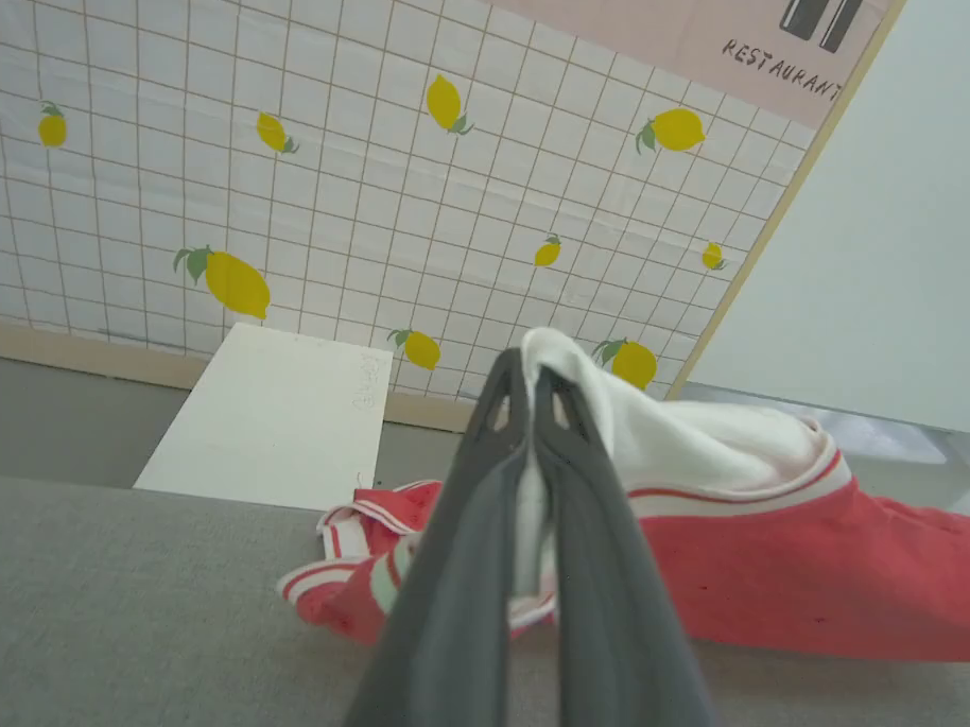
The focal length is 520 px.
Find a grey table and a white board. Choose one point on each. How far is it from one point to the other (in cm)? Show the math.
Grey table: pixel (45, 600), depth: about 20.7 cm
White board: pixel (279, 419), depth: about 60.7 cm
Difference across the image: about 7.6 cm
Depth difference = 60.7 - 20.7 = 40.0 cm
Distance = sqrt(difference across the image^2 + depth difference^2) = sqrt(7.6^2 + 40.0^2) = 40.7 cm
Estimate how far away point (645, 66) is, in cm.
60.1
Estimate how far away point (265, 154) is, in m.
0.604
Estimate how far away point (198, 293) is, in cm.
69.2
